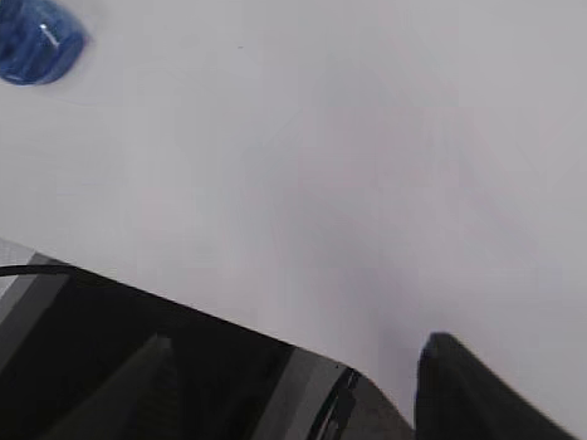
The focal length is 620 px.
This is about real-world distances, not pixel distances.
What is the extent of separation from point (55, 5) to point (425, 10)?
0.17 meters

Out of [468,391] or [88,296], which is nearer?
[468,391]

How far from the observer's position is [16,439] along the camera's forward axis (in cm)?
51.6

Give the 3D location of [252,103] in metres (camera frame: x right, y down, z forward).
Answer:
(-0.020, -0.055, 0.293)

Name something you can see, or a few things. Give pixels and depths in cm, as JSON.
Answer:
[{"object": "blue sharpener", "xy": [35, 38], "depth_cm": 28.4}]

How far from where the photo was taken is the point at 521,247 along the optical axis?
0.29 meters

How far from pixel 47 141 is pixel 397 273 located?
18.6 cm

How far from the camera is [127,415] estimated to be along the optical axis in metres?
0.09

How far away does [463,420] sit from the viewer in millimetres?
92

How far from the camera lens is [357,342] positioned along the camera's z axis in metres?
0.31

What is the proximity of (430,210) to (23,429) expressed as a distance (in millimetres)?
413

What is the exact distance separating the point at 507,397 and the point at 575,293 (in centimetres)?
22.3

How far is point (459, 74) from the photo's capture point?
10.95 inches

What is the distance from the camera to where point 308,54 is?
28.5cm

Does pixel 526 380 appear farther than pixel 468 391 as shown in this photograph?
Yes

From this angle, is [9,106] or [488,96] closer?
[488,96]

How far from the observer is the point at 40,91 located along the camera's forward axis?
306 mm

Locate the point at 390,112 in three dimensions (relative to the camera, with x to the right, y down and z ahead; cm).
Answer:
(4.5, -5.0, 28.5)
